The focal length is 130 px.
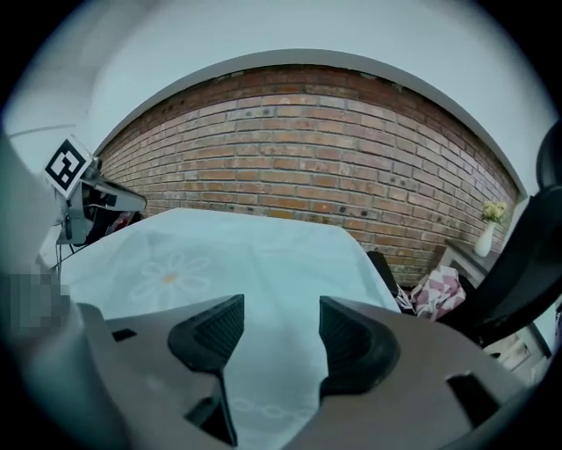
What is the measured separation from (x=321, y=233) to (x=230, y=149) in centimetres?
56.2

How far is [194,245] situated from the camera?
0.304 meters

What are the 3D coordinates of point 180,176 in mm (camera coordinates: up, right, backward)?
(323, -603, -661)

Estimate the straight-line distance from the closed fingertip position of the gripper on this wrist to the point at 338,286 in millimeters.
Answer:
155

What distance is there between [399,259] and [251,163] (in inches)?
37.14

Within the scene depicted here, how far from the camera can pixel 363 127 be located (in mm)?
424

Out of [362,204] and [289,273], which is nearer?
[289,273]

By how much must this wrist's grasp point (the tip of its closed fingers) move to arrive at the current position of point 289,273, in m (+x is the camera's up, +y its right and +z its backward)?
(-0.029, 0.024, -0.133)

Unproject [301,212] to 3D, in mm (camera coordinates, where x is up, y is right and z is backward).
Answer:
(81, 99, -615)

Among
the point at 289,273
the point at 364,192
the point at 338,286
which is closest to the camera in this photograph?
the point at 338,286

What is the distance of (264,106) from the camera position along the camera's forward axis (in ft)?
1.515

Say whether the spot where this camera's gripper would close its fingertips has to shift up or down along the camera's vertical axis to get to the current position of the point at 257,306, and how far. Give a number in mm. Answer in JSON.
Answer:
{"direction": "down", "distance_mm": 56}

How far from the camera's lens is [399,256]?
59.5cm

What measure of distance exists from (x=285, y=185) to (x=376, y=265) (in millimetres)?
494

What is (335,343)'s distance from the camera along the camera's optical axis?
64mm

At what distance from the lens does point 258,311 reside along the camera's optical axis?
0.543ft

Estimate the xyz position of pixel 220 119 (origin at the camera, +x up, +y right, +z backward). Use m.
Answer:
(0.541, -0.291, -0.508)

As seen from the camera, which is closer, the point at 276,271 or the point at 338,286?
the point at 338,286

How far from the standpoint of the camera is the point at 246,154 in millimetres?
558

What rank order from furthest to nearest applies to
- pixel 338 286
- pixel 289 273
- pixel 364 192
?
1. pixel 364 192
2. pixel 289 273
3. pixel 338 286

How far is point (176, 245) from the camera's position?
29.5cm

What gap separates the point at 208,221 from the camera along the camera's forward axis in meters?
0.453

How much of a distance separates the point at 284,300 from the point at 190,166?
0.823 metres

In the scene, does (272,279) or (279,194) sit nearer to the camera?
(272,279)

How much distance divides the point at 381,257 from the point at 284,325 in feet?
1.682

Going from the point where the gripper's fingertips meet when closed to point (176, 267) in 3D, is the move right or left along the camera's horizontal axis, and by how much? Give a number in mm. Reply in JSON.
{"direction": "left", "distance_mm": 206}

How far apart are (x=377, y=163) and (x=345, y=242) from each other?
1.346ft
